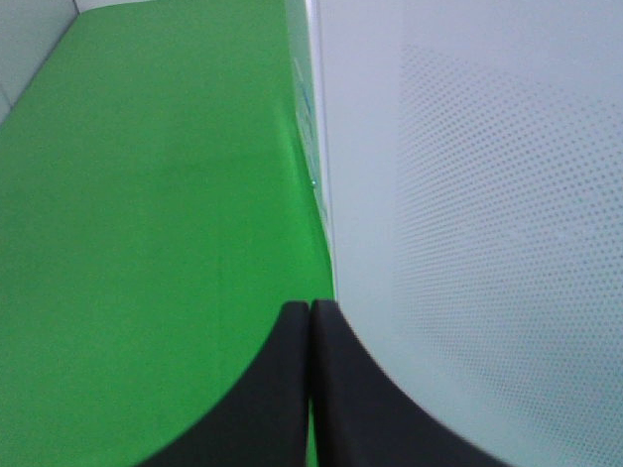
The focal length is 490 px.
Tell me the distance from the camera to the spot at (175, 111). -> 0.659 m.
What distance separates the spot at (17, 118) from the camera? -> 0.687 m.
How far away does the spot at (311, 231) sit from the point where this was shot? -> 0.453 m.
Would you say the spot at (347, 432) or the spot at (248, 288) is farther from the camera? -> The spot at (248, 288).
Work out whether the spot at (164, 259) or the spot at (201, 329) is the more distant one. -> The spot at (164, 259).
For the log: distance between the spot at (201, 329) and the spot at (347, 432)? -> 0.326 m.
